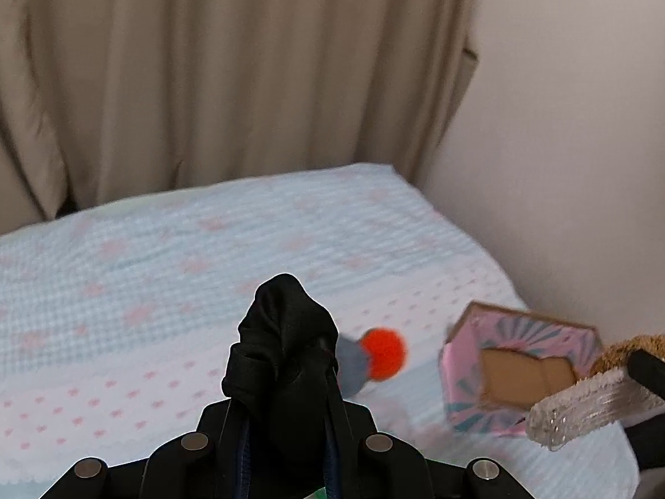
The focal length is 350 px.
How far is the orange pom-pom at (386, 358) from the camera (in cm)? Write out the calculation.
Physical size: about 7.8 cm
Endpoints: (377, 327), (392, 376)
Size in pixels = sqrt((392 - 377)^2 + (376 - 327)^2) = 51 px
Distance from the camera = focal length * physical size / size in pixels = 350 * 7.8 / 51 = 53.5 cm
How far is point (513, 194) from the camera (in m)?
0.745
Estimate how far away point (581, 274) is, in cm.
59.5
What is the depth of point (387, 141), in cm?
92.6
